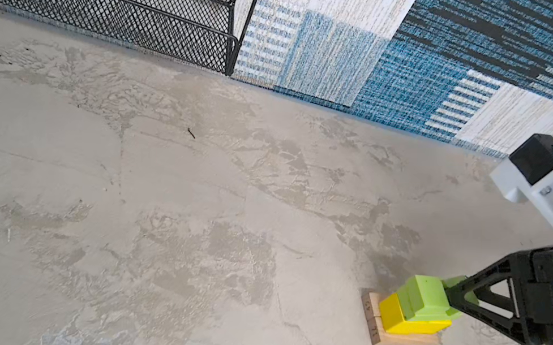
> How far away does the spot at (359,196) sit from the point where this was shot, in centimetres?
50.2 cm
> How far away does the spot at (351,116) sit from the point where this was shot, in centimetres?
60.7 cm
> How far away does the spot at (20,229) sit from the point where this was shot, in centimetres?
31.4 cm
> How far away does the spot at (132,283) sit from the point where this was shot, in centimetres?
32.1 cm
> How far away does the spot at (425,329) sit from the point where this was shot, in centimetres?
37.4 cm
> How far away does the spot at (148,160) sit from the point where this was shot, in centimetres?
40.9 cm
